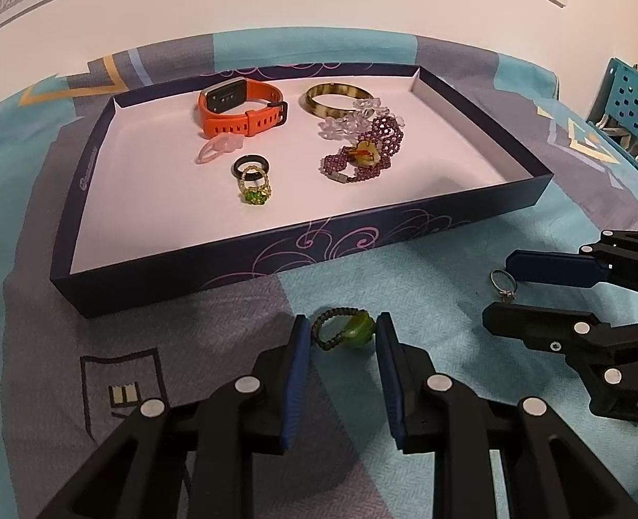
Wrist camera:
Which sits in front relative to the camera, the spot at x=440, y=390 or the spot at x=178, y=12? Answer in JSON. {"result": "spot at x=440, y=390"}
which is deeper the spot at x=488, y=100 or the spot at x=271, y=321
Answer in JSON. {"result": "spot at x=488, y=100"}
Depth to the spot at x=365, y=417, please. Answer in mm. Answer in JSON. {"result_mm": 112}
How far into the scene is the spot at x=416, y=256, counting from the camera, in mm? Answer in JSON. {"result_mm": 160}
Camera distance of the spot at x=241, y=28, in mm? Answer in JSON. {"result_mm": 272}
